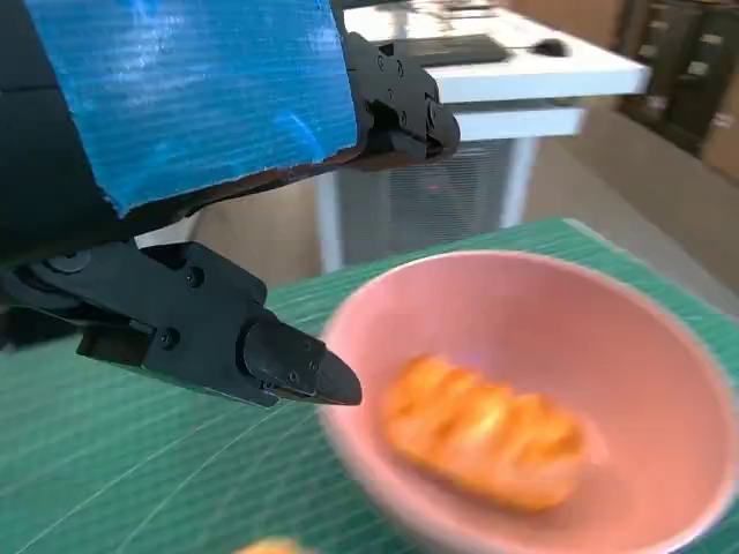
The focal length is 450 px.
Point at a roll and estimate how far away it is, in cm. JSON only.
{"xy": [485, 431], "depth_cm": 23.1}
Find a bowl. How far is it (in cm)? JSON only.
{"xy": [647, 382], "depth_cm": 24.3}
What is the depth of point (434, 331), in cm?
30.7
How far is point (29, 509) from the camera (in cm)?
27.0
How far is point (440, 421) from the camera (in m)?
0.24
